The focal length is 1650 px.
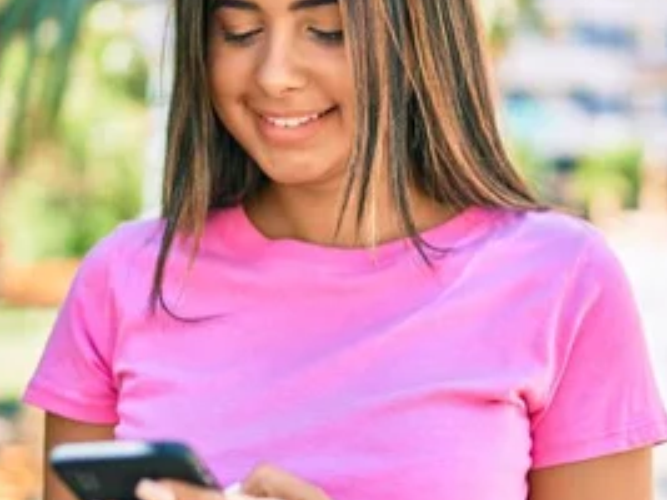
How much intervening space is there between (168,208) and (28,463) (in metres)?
5.20

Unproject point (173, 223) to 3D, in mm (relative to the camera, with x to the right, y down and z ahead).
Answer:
(-123, -20, 1280)

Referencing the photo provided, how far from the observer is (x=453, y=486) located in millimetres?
1129

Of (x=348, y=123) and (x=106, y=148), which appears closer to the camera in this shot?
(x=348, y=123)

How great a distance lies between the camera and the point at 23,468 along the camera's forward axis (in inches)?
245

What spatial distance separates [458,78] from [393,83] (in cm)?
6

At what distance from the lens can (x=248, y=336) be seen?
3.97 feet

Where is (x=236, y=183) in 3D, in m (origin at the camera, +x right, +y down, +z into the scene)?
(-0.08, -0.05, 1.33)

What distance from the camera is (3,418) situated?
29.6 feet

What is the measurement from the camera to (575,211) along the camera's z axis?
51.9 inches

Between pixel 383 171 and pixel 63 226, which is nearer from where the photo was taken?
pixel 383 171

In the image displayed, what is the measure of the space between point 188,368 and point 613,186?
43.8 m

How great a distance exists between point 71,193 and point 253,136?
72.8 ft

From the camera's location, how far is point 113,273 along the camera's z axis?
1.28m

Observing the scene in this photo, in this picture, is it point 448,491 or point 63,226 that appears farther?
point 63,226

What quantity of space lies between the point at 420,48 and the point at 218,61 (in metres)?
0.15

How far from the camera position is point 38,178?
22857 mm

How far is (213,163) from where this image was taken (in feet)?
4.27

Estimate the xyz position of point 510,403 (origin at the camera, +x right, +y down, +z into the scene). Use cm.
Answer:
(12, 11, 114)

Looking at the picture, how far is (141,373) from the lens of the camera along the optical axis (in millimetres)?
1224

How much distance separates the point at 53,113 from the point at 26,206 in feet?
62.1
